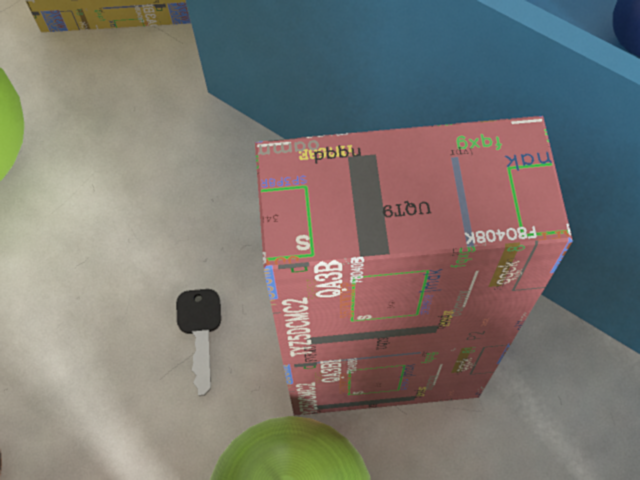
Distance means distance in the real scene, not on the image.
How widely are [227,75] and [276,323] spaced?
0.649 ft

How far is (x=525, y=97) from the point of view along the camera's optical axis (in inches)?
11.98

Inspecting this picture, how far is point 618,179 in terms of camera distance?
1.013 ft

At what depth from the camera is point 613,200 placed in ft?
1.052

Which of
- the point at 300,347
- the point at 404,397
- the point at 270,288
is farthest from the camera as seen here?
the point at 404,397

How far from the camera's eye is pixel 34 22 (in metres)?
0.492

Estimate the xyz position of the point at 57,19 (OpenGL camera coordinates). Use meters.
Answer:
(-0.146, 0.122, -0.479)

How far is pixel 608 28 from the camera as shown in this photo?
0.479m

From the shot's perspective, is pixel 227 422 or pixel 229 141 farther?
pixel 229 141

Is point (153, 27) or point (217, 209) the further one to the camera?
point (153, 27)

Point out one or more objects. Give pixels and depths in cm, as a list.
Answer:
- box (406,257): 23.8 cm

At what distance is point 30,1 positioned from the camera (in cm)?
46.4

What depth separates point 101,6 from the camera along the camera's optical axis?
47.1 cm

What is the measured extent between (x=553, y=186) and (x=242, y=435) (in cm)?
16.9

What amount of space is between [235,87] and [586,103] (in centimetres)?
20.8

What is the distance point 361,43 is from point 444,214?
4.84 inches

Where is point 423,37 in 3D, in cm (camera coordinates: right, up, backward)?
(3.8, 7.3, -31.3)

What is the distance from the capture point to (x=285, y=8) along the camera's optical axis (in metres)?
0.354
